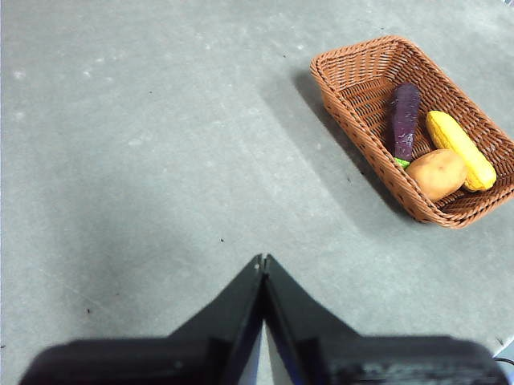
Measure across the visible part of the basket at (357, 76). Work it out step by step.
Real size ≈ 28.9 cm
Edges: (352, 45), (488, 212)
Size in the image = √((488 - 352)² + (212 - 45)²) = 215 px
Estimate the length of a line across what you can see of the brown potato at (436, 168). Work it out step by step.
Real size ≈ 5.6 cm
Edges: (425, 155), (455, 190)
Size in the image = √((455 - 425)² + (190 - 155)²) = 46 px
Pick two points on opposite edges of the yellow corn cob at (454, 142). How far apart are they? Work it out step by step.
Real size ≈ 12.7 cm
Edges: (432, 110), (487, 188)
Size in the image = √((487 - 432)² + (188 - 110)²) = 95 px
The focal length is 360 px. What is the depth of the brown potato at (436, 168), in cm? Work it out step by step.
Depth = focal length × real size / size in the image = 360 × 5.6 / 46 = 43.8 cm
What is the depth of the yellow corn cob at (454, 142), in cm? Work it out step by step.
Depth = focal length × real size / size in the image = 360 × 12.7 / 95 = 48.1 cm
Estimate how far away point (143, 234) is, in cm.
40.2
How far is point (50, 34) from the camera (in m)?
0.54
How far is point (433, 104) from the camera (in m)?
0.53
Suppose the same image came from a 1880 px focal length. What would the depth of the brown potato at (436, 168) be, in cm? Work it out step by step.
Depth = focal length × real size / size in the image = 1880 × 5.6 / 46 = 228.9 cm
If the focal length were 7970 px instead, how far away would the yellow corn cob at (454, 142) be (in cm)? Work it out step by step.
Depth = focal length × real size / size in the image = 7970 × 12.7 / 95 = 1065.5 cm
